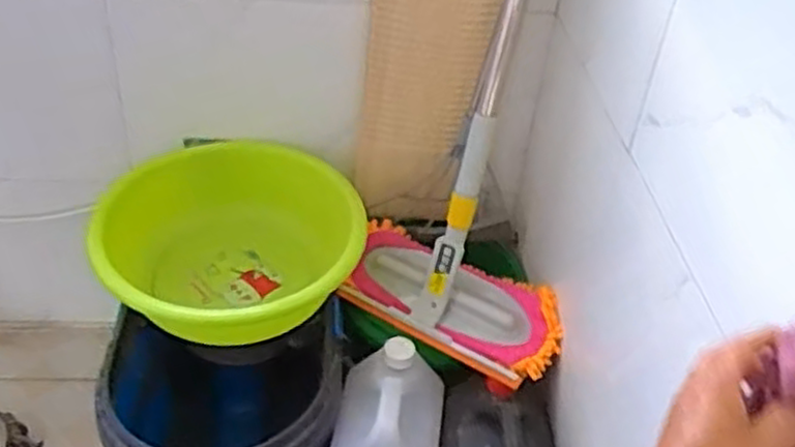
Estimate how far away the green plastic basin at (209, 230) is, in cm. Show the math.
Endpoints: (86, 242), (365, 242)
True size ~ 36.4 cm
Size in the image = 365 - 86 = 279 px
Focal length ~ 790 px
Distance from the camera = focal length * true size / size in the image = 790 * 36.4 / 279 = 103.1 cm
